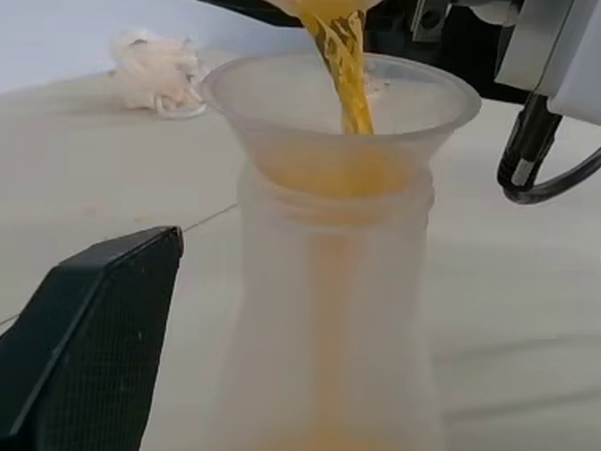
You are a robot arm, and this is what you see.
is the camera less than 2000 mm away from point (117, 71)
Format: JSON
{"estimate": true}

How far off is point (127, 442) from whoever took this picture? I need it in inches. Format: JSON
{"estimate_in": 3.1}

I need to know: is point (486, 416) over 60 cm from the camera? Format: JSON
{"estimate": false}

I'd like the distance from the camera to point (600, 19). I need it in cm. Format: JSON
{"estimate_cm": 13.6}

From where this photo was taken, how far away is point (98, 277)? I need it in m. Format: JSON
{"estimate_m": 0.074}

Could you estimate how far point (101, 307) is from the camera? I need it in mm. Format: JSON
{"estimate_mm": 71}

